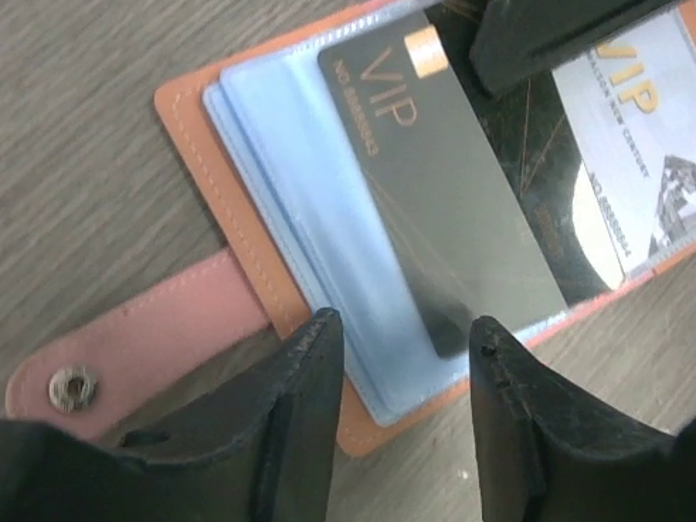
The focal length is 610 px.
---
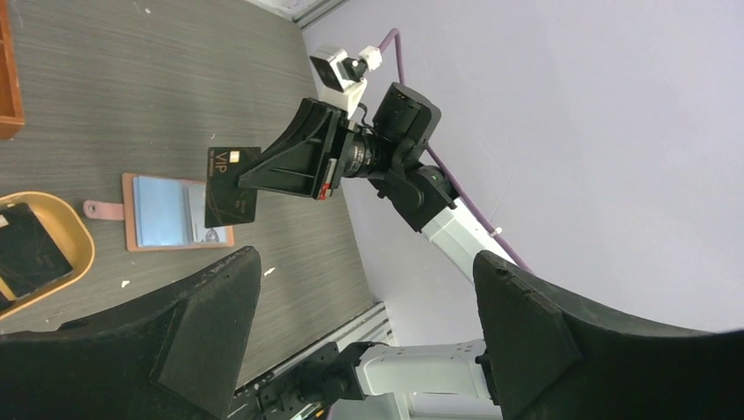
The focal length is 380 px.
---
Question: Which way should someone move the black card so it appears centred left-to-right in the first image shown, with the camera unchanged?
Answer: left

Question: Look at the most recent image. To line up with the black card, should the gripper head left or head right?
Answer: left

